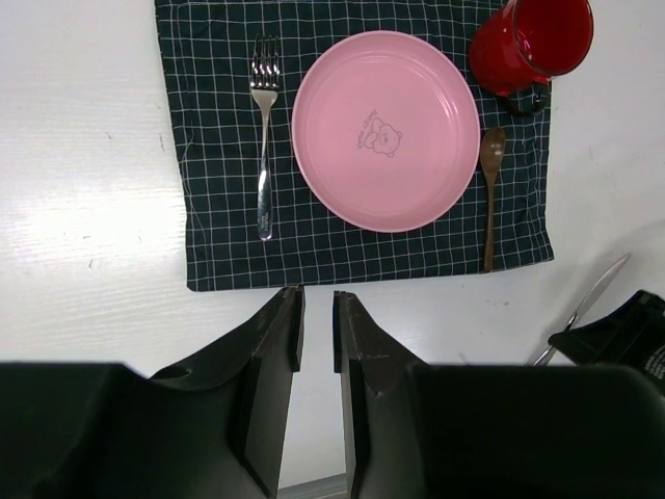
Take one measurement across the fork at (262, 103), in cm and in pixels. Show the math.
True size ≈ 17.5 cm
Edge pixels: (257, 216), (266, 36)
Size in pixels = √((266 - 257)² + (216 - 36)²) = 180 px
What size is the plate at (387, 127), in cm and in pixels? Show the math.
True size ≈ 19.9 cm
Edge pixels: (386, 31), (386, 232)
Size in pixels = 232 - 31 = 201 px
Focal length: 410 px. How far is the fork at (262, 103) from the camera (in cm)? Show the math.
Depth = focal length · true size / size in pixels = 410 · 17.5 / 180 = 39.9 cm
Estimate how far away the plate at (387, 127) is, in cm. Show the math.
Depth = focal length · true size / size in pixels = 410 · 19.9 / 201 = 40.6 cm
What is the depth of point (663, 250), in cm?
54.3
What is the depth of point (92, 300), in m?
0.385
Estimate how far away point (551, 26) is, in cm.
41.7
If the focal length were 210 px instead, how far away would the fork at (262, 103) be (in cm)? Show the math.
Depth = focal length · true size / size in pixels = 210 · 17.5 / 180 = 20.4 cm
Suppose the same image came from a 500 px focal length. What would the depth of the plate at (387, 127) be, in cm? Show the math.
Depth = focal length · true size / size in pixels = 500 · 19.9 / 201 = 49.5 cm
